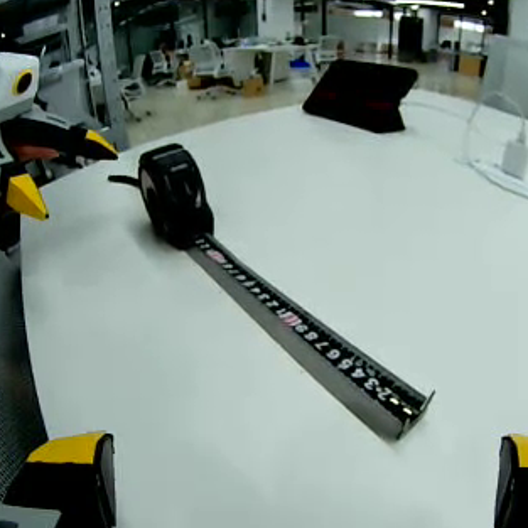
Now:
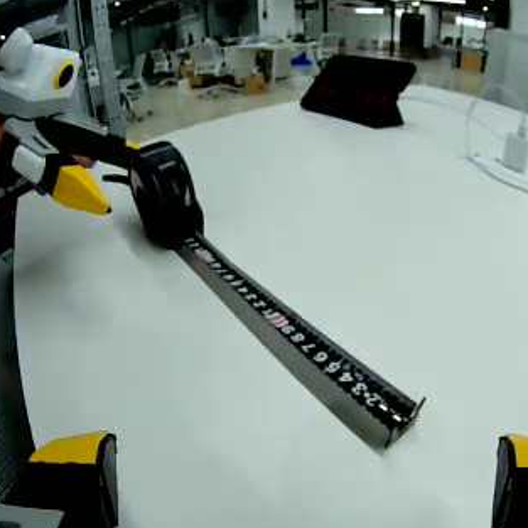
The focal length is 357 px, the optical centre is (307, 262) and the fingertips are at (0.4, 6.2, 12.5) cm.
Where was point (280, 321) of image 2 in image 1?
[294, 320]
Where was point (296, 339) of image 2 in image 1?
[309, 338]
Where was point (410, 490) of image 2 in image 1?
[416, 483]
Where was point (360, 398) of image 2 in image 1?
[372, 393]
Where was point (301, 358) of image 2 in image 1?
[314, 356]
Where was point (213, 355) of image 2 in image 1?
[220, 353]
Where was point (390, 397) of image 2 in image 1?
[400, 391]
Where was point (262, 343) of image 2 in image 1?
[276, 341]
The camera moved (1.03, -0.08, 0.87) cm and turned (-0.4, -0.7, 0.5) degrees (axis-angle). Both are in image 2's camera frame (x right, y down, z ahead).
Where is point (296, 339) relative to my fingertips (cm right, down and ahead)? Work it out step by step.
In image 1: (309, 338)
Lens distortion: small
Corrected for the turn = (309, 338) rotated by (0.4, 0.7, -0.5) degrees = (314, 335)
Disparity in x = 314 - 296 = 18 px
Pixels from centre = 314 - 307 = 7 px
Depth = (focal length * move right - pixels from centre * move ahead) / disparity = (357 * 1.03 - 7 * 0.87) / 18 = (367.71 - 6.09) / 18 = 361.62 / 18 = 20.1 cm
Right of the camera = (x - centre x) * depth / focal length = (296 - 307) * 20.1 / 357 = -0.6 cm
Down from the camera = (y - centre y) * depth / focal length = (339 - 262) * 20.1 / 357 = 4.3 cm
From the fingertips = (right, down, depth) - fingertips = (-0.6, 4.3, 20.1) - (0.4, 6.2, 12.5) = (-1.0, -1.9, 7.6) cm
If I closed now, would that point be between the fingertips? no
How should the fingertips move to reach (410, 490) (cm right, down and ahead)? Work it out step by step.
In image 1: (416, 483)
Lens distortion: too large to triangulate
Depth by eye: about 13.5 cm
Right of the camera: about 4.7 cm
Down from the camera: about 10.4 cm
From the fingertips = (right, down, depth) - fingertips = (4.7, 10.4, 13.5) - (0.4, 6.2, 12.5) = (4.3, 4.2, 1.0) cm
If I closed now, would that point be between the fingertips? no
